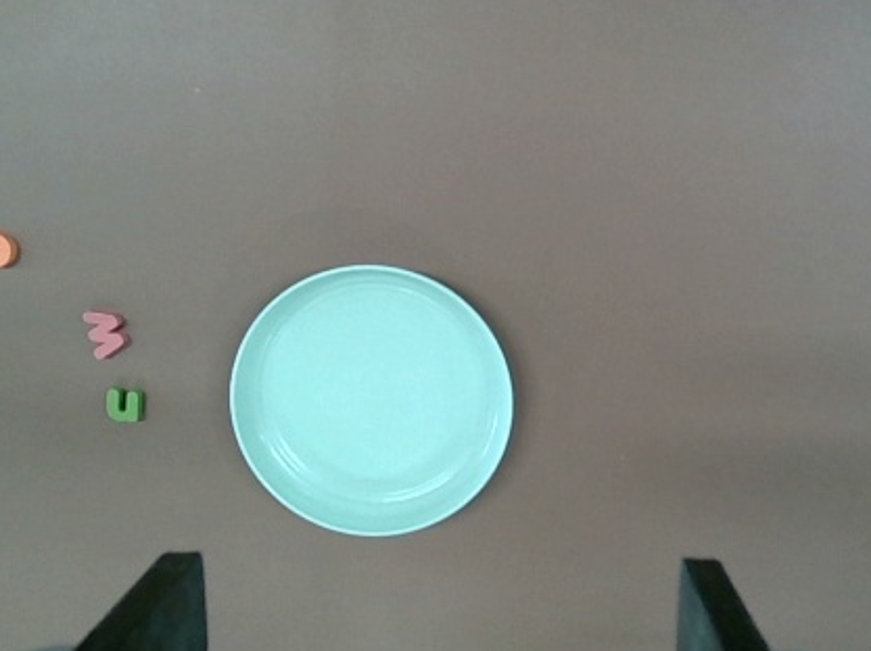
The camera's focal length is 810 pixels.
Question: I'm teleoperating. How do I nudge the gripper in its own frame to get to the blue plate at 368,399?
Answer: left: 0.082 meters, down: 0.074 meters, forward: 0.419 meters

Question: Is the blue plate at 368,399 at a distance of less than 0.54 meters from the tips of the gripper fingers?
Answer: yes

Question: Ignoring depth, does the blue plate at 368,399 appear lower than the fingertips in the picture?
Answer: no

